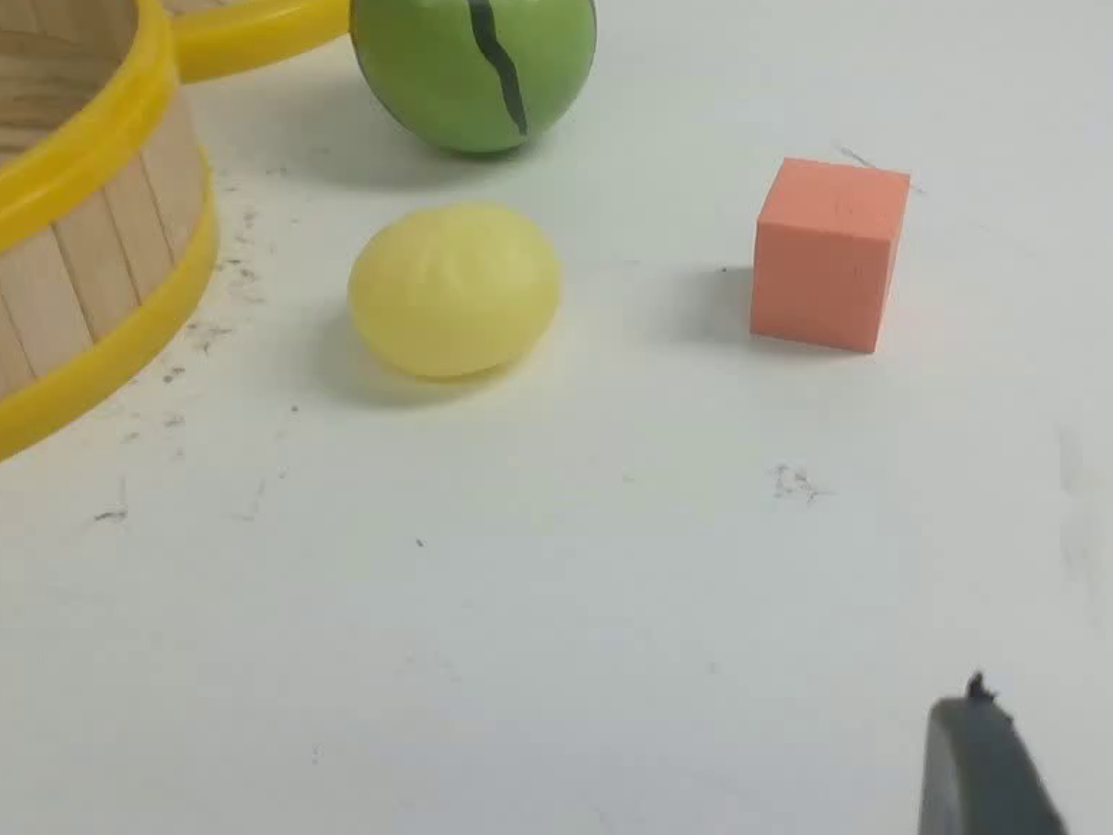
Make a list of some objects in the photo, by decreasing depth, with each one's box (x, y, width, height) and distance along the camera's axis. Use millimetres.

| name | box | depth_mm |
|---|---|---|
| orange cube block | [751, 158, 159, 196] | 322 |
| yellow lemon | [349, 203, 212, 175] | 318 |

